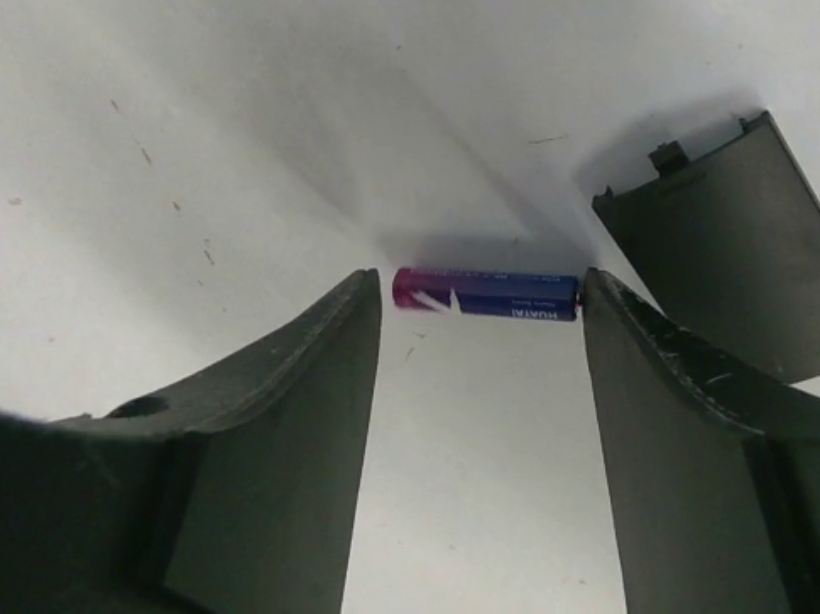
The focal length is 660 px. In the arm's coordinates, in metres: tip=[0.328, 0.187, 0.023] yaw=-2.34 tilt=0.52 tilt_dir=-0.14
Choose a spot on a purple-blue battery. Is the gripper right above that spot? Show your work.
Purple-blue battery: at (437, 291)
Going straight down, the gripper lands at: (488, 277)
Error right in the image: about -0.011 m
Error up in the image: about -0.004 m
Image right, in the arm's axes = (cos(yaw), sin(yaw)) = (cos(-2.34), sin(-2.34)) = (-0.696, -0.718)
Image up, in the arm's axes = (-sin(yaw), cos(yaw)) = (0.718, -0.696)
Move = error right * image right + error up * image up = -0.011 * (-0.696, -0.718) + (-0.004) * (0.718, -0.696) = (0.005, 0.011) m
New position = tip + move = (0.328, 0.187) + (0.005, 0.011) = (0.333, 0.198) m
Distance to move = sqrt(0.005^2 + 0.011^2) = 0.012 m
Lined up (within 0.02 m)? 0.012 < 0.02, so yes
